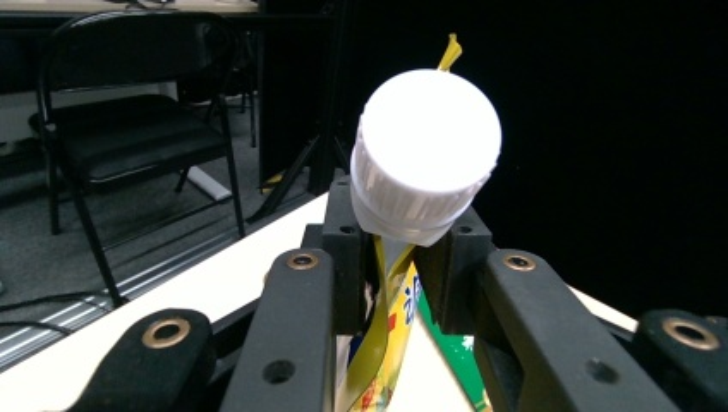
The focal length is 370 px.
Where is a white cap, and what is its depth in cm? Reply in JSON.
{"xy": [428, 136], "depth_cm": 6.6}
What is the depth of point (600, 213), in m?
0.940
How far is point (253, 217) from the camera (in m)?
1.447
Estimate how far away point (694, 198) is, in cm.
81.2
